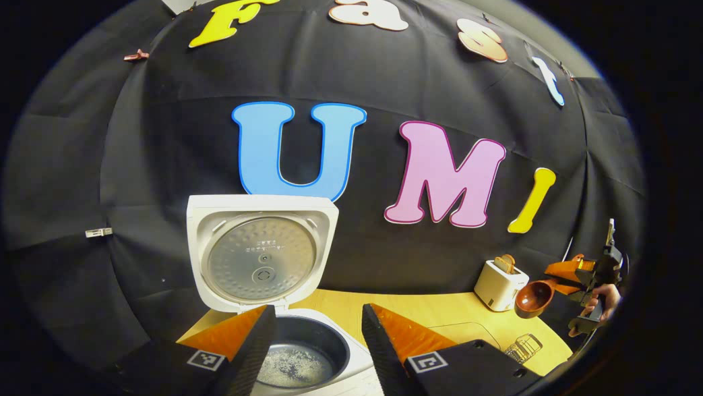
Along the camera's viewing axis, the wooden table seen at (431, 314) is 60.0 cm out.
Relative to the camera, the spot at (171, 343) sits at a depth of 4.8 cm.
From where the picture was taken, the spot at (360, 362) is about 30.2 cm away.
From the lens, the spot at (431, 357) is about 6.2 cm away.
